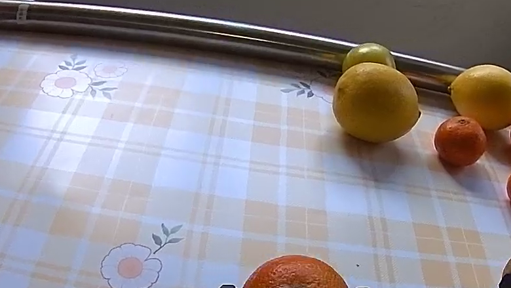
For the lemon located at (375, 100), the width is 63mm.
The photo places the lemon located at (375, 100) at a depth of 325mm.
